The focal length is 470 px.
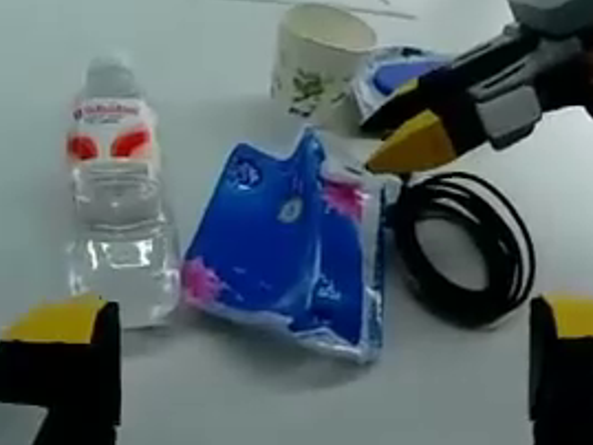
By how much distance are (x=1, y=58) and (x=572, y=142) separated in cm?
57.8

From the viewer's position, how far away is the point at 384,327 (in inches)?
10.25

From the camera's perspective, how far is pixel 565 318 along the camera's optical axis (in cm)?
9.7

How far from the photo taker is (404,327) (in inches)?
10.35

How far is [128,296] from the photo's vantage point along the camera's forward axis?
8.25 inches

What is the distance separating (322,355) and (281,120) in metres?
0.187

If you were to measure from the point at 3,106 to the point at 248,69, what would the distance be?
0.678 ft

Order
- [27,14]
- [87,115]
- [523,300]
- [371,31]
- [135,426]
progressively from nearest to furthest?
[135,426] < [87,115] < [523,300] < [371,31] < [27,14]

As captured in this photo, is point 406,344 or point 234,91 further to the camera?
point 234,91

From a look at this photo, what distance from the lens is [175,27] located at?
393mm

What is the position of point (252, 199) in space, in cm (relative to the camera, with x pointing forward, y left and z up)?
(28.7, 2.7, 1.4)

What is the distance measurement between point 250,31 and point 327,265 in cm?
27.0

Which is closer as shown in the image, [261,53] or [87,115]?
[87,115]

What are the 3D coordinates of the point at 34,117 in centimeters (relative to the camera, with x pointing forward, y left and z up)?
(27.9, 18.2, 6.1)

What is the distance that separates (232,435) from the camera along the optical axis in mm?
201

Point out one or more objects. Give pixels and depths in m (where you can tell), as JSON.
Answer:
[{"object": "bottle", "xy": [115, 201], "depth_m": 0.199}, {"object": "tissue pack", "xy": [289, 252], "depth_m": 0.254}, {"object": "cable", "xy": [468, 245]}, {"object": "cup", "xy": [325, 60], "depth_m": 0.295}]

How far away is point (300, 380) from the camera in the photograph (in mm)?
228

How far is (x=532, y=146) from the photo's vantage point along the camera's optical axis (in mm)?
428
